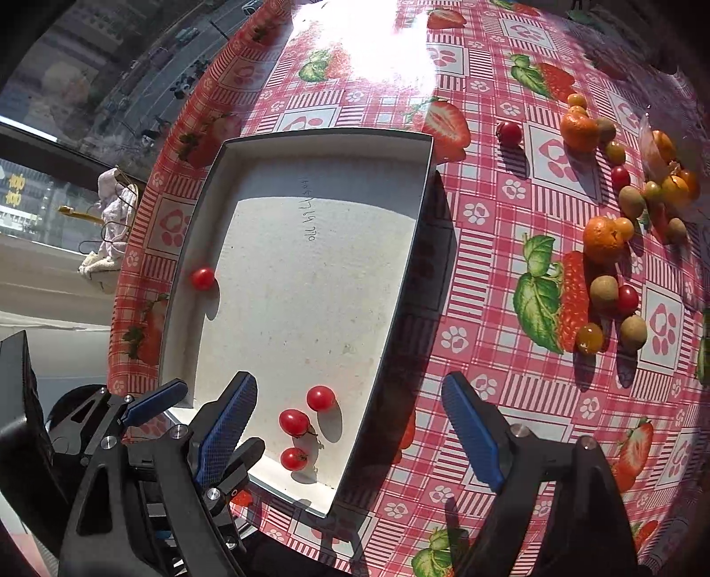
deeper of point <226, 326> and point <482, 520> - point <226, 326>
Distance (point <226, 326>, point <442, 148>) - 25 centimeters
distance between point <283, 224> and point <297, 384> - 13 centimeters
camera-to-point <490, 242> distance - 17 centimeters
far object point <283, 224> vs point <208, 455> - point <283, 224>
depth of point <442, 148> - 19 centimeters
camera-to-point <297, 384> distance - 21 centimeters
